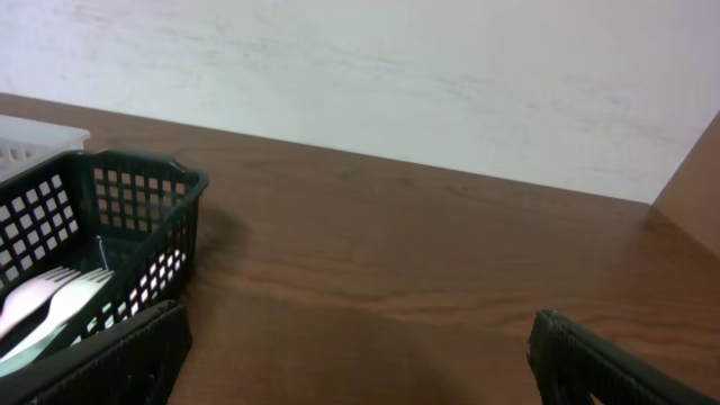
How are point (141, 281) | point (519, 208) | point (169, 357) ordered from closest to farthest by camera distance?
1. point (169, 357)
2. point (141, 281)
3. point (519, 208)

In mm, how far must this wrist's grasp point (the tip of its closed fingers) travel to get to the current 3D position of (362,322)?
231

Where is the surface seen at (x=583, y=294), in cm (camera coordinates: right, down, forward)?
(24.9, 10.3, 39.9)

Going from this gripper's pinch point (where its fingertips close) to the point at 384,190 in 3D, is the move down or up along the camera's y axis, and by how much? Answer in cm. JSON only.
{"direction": "up", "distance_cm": 4.9}

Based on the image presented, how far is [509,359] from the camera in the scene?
30.7cm

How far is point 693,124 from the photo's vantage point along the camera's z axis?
572 mm

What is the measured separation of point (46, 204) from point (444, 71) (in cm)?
49.3

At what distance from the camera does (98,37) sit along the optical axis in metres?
0.524

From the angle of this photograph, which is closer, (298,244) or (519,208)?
(298,244)

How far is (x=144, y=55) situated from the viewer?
53.4 cm

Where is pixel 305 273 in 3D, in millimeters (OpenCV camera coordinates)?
(-50, 71, 355)

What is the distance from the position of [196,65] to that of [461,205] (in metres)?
0.442

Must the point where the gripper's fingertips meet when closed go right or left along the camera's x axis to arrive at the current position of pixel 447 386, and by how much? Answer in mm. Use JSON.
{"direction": "right", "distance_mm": 69}

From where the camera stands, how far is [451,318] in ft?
1.104

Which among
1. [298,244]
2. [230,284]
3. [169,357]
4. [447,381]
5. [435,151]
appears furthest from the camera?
[435,151]

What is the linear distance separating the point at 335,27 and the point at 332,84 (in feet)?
0.262

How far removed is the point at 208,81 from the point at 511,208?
49.4 centimetres

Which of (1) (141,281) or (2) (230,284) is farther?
(2) (230,284)

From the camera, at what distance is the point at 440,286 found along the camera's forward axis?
372mm

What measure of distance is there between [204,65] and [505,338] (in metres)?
0.530

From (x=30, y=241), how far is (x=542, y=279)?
1.585 feet

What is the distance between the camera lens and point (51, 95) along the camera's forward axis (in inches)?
22.56

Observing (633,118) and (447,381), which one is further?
(633,118)

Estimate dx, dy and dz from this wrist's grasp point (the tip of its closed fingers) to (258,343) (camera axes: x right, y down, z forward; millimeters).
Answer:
(-76, 75, 186)

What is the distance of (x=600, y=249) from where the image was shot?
487mm

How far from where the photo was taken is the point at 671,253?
1.679ft

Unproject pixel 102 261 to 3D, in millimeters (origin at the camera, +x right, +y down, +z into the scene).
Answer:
(-222, 53, 317)
